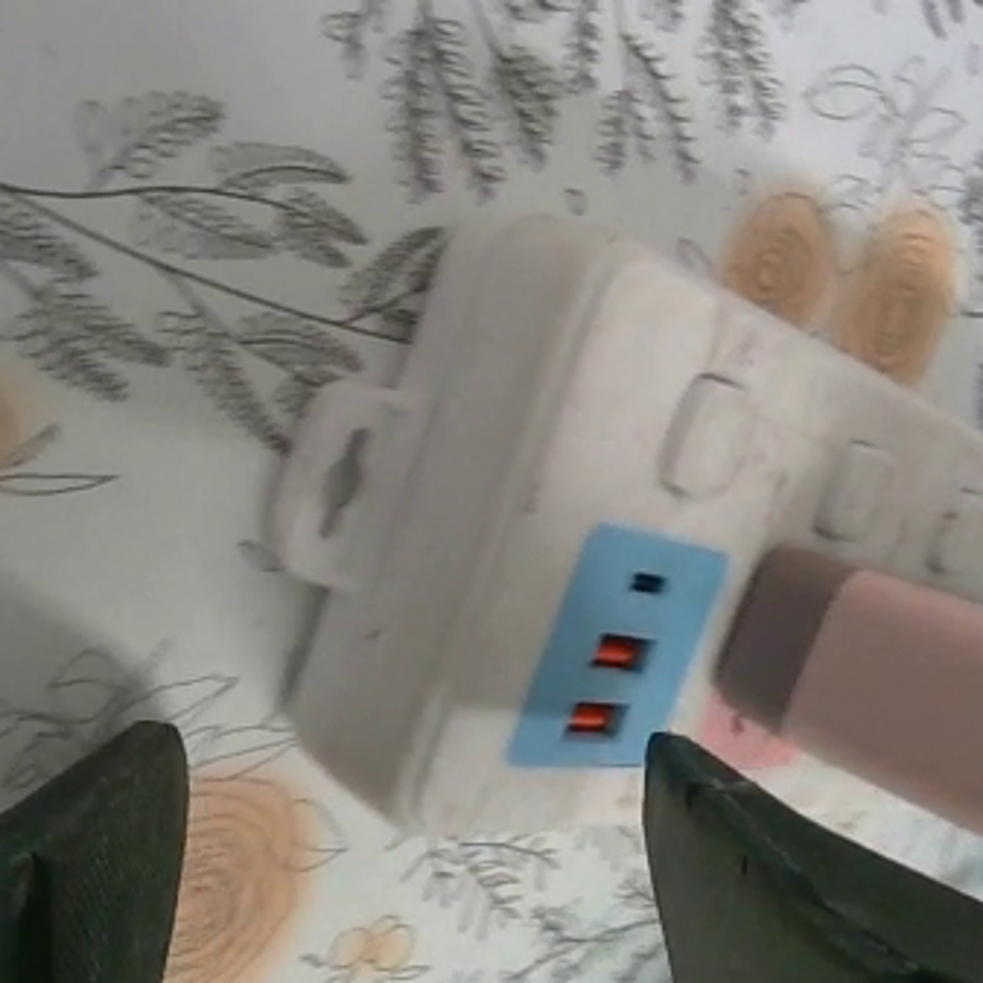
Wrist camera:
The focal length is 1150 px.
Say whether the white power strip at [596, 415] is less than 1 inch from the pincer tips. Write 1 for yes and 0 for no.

0

